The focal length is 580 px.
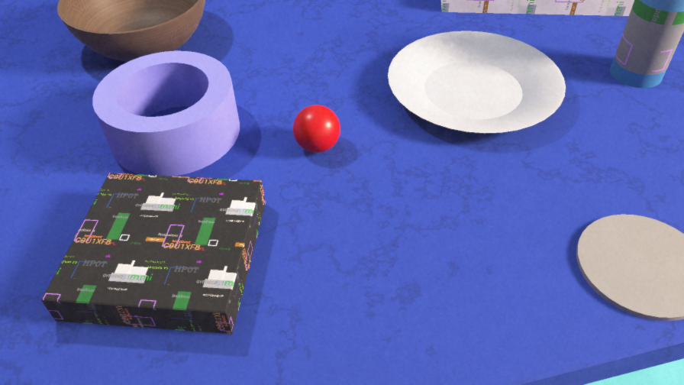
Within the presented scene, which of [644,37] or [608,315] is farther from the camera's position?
[644,37]

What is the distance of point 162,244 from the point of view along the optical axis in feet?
1.310

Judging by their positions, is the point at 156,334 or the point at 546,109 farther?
the point at 546,109

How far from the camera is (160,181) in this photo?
443 mm

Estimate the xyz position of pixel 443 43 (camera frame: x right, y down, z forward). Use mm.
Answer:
(102, -150, 589)

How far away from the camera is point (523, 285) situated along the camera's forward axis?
40.1 cm

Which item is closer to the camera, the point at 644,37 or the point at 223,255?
the point at 223,255

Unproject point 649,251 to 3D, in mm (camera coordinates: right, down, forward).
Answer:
(217, 42, 414)

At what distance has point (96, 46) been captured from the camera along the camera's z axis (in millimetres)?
557

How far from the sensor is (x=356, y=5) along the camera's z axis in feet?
2.215

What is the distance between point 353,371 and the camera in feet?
1.181

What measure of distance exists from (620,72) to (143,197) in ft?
1.462

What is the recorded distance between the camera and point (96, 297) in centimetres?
37.1

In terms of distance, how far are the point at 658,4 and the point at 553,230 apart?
228 mm

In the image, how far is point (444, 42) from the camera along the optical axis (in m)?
0.590

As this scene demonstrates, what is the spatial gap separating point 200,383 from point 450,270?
182mm

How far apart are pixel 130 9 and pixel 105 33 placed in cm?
12.4
